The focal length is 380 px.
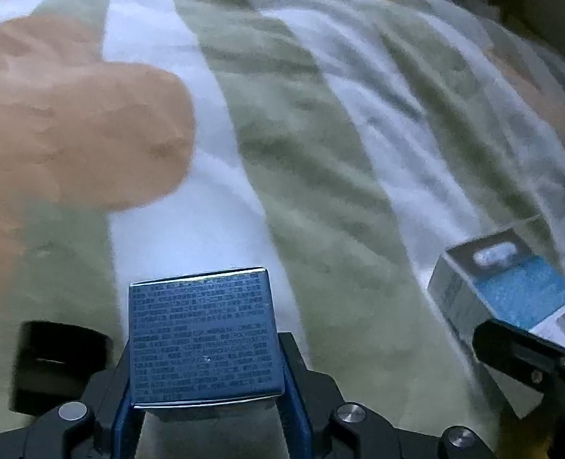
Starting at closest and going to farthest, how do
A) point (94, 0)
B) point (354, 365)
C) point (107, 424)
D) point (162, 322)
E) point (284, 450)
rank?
1. point (107, 424)
2. point (162, 322)
3. point (284, 450)
4. point (354, 365)
5. point (94, 0)

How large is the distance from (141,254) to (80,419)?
0.311 ft

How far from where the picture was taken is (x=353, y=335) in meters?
0.160

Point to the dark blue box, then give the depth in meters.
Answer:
(205, 339), 0.089 meters

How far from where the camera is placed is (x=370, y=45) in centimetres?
26.0

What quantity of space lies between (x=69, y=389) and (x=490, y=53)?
53.4cm

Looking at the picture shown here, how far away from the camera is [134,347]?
0.281 ft

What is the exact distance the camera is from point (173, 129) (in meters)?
0.195

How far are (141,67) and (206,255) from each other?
0.150 m

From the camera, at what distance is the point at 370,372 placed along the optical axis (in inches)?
6.01

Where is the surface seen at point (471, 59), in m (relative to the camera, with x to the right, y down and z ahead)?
(0.172, -0.146, 0.278)

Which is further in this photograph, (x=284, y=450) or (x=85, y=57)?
(x=85, y=57)

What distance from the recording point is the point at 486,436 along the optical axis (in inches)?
5.50

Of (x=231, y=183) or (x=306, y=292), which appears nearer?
(x=306, y=292)

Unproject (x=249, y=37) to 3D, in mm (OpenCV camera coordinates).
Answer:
(-20, -146, 262)

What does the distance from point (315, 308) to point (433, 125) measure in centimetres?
16.0

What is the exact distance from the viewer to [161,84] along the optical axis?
21.6 cm

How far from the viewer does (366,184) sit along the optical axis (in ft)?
0.679
